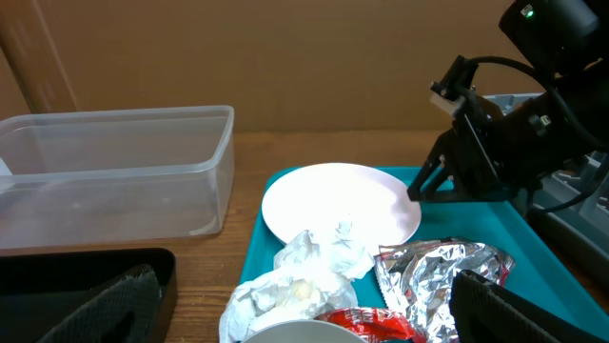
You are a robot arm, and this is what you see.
**Question:** Range to the point at (450, 52)? Roughly is fine. Don't use digits.
**Answer:** fifty-five centimetres

**Question:** In this picture, how far from the camera is the point at (390, 39)? Roughly is fine. Don't use digits.
**Answer:** fifty-four centimetres

**Question:** How far does the point at (421, 88) lie from the point of view of this shot? Roughly is fine. Don't use digits.
**Answer:** fifty-eight centimetres

**Question:** Taking 30 centimetres as the threshold, is the point at (104, 52) beyond it from the camera? Write 1 for yes and 0 for no.
**Answer:** 1

